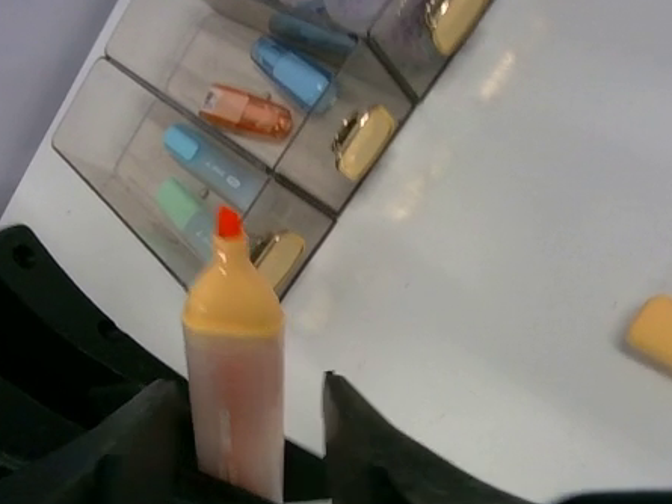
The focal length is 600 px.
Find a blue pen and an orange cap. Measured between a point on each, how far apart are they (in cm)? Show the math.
Blue pen: pixel (305, 83), depth ≈ 36.9 cm
Orange cap: pixel (228, 219), depth ≈ 11.8 cm
Difference in the image plane ≈ 12.8 cm
Depth difference = 36.9 − 11.8 = 25.1 cm
Total distance = √(difference in the image plane² + depth difference²) = √(12.8² + 25.1²) = 28.2 cm
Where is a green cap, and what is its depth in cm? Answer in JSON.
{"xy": [174, 199], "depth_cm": 41.8}
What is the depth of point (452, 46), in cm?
30.9
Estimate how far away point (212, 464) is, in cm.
15.1
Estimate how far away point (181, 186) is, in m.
0.42
